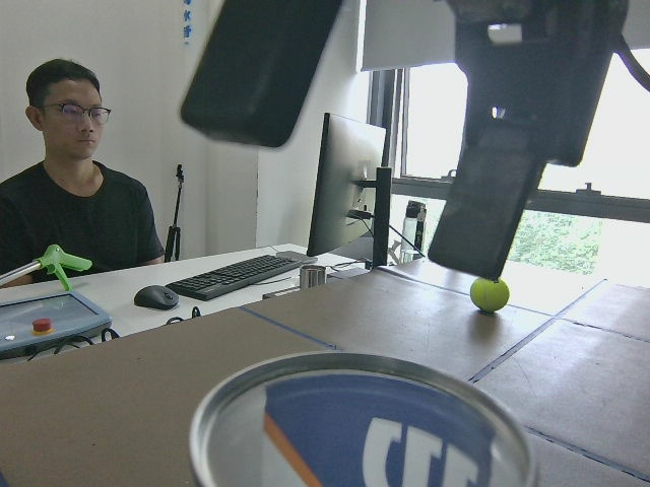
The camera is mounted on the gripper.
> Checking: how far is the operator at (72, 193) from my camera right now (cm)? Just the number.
132.6
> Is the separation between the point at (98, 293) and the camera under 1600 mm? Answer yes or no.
Yes
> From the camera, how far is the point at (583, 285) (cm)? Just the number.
107.3
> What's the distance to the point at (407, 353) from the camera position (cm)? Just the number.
65.6
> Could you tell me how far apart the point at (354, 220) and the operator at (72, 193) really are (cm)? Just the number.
79.5
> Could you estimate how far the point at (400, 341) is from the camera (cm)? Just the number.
70.0
